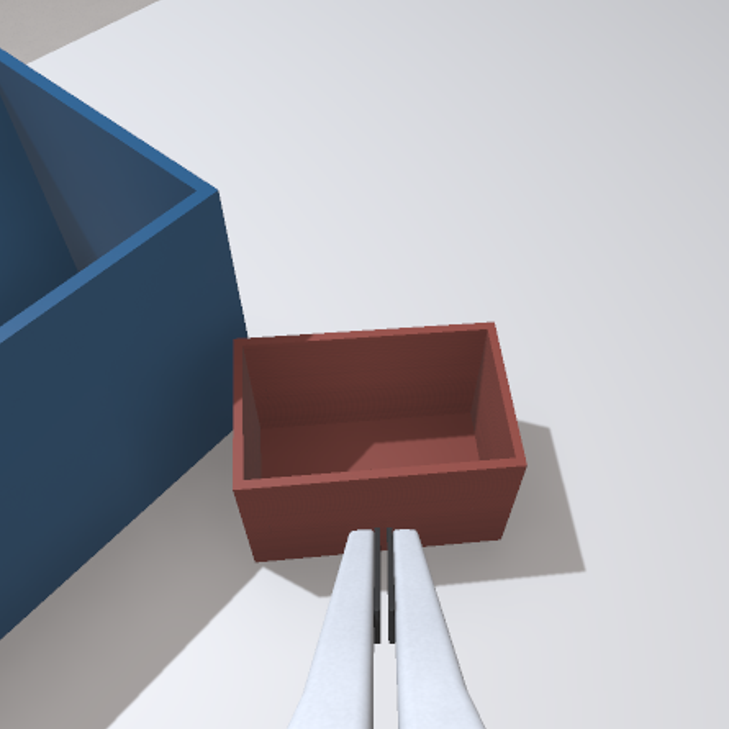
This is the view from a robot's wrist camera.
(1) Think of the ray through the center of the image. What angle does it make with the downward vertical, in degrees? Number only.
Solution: 36
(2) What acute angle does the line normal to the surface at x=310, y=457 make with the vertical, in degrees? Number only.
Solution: 0
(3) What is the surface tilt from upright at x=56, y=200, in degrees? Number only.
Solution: 1
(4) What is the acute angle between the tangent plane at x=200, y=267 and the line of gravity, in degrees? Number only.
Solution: 0
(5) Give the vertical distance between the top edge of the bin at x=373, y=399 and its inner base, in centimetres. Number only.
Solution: 5.5
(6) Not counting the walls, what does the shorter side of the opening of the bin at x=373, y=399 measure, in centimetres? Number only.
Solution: 5.2
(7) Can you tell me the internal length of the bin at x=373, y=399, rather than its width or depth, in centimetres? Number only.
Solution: 8.6
